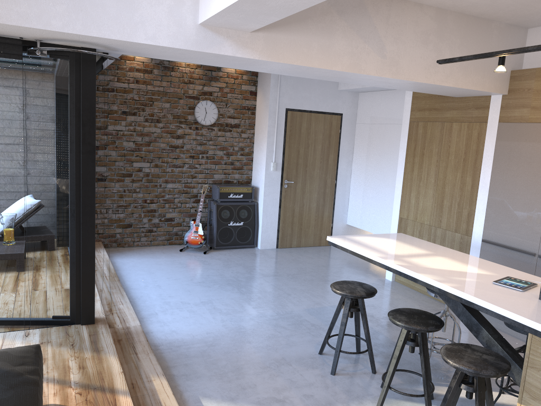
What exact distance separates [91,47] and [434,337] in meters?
3.47

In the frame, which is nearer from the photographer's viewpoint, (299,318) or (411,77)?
(411,77)

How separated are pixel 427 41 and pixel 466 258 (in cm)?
182

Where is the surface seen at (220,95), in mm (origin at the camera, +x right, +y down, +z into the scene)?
(-745, -1686, 6919)

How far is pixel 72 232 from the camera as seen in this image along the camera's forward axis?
349 cm

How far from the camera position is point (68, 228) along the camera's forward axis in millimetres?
3503

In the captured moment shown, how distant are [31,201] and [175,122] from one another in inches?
138

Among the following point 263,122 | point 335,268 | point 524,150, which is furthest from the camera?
point 263,122

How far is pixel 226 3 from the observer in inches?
103

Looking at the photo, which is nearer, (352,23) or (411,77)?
(352,23)

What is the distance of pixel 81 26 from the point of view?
2791mm

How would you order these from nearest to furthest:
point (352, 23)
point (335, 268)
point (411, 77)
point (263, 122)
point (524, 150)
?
point (352, 23)
point (411, 77)
point (524, 150)
point (335, 268)
point (263, 122)

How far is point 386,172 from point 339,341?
3833 millimetres

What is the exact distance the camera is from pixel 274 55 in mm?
3349

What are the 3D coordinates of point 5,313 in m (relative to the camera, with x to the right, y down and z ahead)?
(-2.00, 0.78, 3.54)

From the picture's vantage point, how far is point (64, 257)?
3.53 metres

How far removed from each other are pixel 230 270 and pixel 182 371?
2566mm

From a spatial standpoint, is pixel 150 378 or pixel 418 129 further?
pixel 418 129

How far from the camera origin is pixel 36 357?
2.38 m

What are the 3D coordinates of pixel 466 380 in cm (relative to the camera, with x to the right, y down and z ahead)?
(107, 93, 256)

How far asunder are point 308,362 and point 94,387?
1.62m

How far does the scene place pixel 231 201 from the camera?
23.1ft

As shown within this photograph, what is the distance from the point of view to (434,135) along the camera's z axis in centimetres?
527
